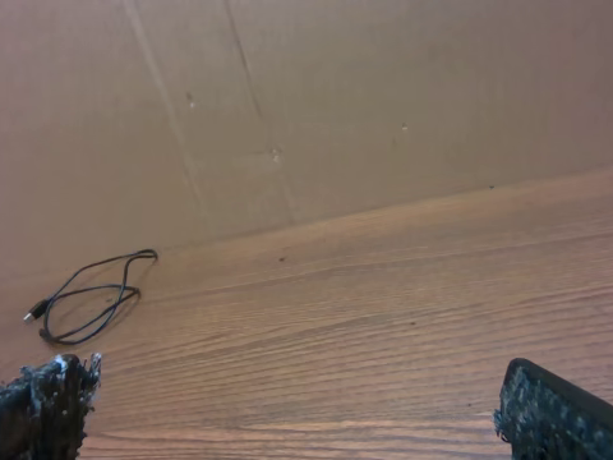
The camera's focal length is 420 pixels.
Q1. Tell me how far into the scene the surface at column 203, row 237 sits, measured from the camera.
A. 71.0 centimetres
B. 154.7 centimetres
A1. A.

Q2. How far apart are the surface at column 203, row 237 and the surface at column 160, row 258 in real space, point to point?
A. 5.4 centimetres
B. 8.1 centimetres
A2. B.

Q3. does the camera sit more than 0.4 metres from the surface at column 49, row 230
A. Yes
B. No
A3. A.

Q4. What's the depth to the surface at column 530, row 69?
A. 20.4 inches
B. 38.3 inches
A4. A.

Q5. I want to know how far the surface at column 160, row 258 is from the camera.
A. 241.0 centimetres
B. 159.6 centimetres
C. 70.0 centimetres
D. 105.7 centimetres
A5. C.

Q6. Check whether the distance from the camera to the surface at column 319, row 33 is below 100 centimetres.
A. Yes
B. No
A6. A.

